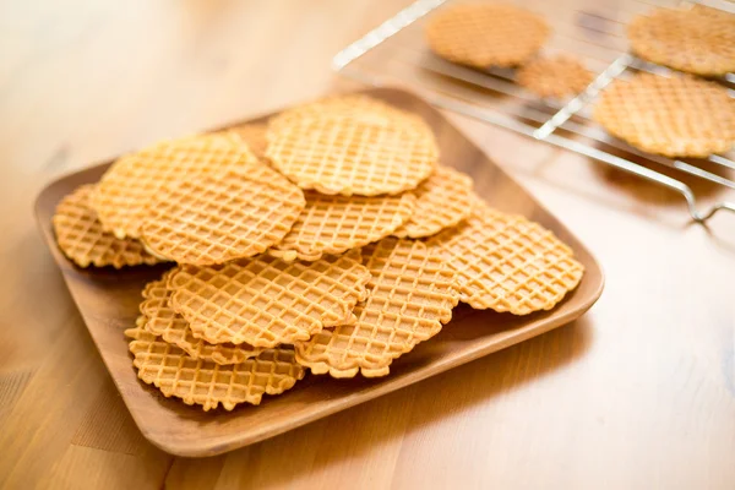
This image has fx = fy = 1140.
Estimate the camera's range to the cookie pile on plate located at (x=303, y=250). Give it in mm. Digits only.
531
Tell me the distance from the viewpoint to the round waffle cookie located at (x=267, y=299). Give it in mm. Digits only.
513
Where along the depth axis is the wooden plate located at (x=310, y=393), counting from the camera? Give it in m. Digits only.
0.493
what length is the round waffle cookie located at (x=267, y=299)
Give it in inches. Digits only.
3.5
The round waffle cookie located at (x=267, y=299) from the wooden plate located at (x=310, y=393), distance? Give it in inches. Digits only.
1.9
